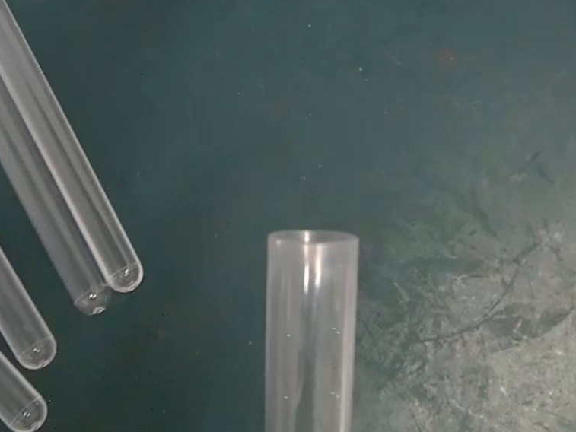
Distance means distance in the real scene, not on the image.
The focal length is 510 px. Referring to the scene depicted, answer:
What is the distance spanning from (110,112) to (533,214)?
0.17 meters

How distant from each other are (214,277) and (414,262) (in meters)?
0.07

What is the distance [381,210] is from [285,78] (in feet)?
0.20

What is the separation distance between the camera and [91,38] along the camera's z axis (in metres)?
0.21

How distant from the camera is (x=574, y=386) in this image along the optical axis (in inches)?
7.06

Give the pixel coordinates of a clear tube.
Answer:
(308, 349)

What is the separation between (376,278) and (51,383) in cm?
12.7

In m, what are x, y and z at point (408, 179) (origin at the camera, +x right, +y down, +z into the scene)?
(0.046, -0.013, 0.194)

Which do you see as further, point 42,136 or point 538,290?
point 42,136

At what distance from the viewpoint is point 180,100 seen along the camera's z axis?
20.5 centimetres

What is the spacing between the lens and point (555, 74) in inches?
7.71

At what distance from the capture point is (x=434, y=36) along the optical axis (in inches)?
7.94

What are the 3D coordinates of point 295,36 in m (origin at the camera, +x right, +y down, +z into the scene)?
(0.003, -0.067, 0.206)

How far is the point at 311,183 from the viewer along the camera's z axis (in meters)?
0.20

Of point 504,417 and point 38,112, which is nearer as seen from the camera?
point 504,417

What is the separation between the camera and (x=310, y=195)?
7.72 inches

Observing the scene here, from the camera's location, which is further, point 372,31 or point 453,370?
point 372,31

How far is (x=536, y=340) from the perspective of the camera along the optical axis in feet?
0.60
